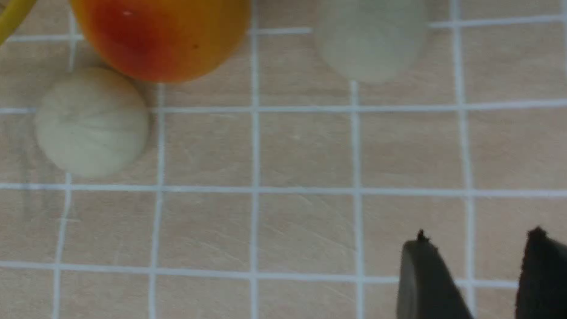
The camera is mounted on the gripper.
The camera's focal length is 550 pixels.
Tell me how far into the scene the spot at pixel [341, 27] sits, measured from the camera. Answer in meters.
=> 0.253 m
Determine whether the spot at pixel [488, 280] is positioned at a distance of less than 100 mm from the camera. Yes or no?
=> no
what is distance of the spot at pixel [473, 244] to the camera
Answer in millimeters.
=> 253 mm
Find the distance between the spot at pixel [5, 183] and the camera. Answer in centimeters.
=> 28.4 cm
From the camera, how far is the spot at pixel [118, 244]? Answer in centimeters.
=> 27.1 cm
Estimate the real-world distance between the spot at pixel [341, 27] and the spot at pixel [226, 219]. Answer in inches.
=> 4.2 in
